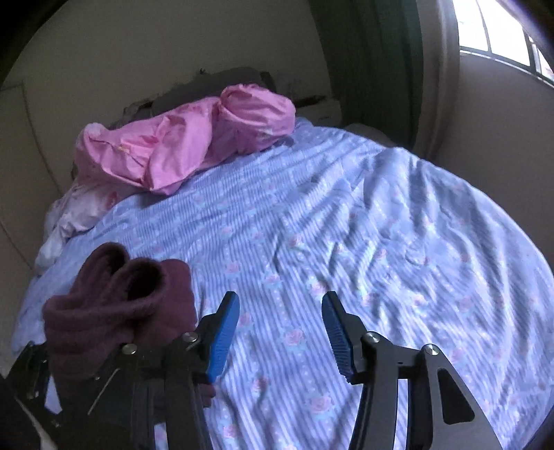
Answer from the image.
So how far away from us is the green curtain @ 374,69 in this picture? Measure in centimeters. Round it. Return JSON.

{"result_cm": 103}

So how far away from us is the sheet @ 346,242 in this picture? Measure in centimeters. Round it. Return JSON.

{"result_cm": 30}

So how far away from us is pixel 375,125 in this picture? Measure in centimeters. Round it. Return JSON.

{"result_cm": 138}

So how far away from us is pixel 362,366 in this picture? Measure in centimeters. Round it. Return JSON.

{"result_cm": 6}

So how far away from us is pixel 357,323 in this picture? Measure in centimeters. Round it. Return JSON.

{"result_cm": 8}

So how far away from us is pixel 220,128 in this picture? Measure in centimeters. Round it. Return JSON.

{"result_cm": 61}

